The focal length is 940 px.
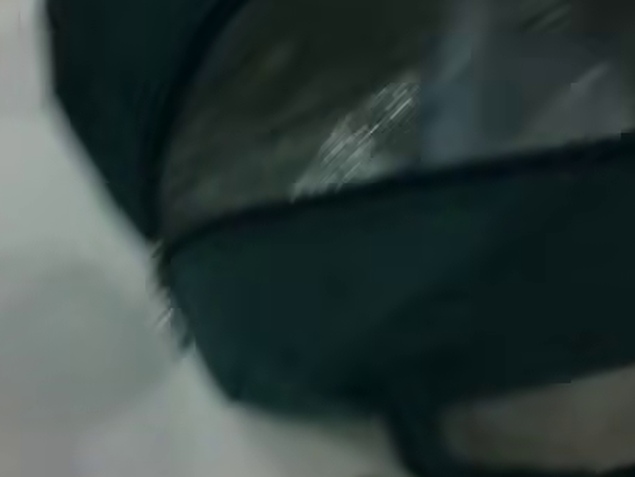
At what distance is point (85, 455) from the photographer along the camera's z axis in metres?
0.41

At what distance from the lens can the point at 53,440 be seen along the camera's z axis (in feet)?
1.36

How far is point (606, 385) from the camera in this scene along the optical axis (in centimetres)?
37.2

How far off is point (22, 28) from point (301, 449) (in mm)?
468

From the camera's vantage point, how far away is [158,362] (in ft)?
1.43

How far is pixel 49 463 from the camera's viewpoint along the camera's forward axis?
16.01 inches

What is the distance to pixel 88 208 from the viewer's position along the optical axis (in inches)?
21.29

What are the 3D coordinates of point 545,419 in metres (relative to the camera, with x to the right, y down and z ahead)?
(0.087, 0.070, 0.368)

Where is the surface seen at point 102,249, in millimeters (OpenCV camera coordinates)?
(-118, 6, 514)

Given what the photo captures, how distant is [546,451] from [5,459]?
0.23m

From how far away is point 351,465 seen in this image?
37.3 centimetres

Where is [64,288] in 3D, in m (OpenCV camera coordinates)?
(-0.133, 0.026, 0.492)

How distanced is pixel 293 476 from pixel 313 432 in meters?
0.02

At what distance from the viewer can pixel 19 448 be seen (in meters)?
0.42

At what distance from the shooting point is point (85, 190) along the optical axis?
55.5 centimetres
